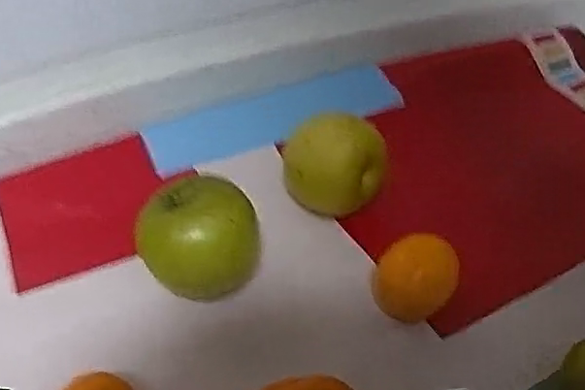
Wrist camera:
Should a planner that only sees the right half of the picture be able to grasp the green apple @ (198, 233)?
=> No.
If you kept only the pixel columns with index below width / 2, would the green apple still be visible?
=> Yes.
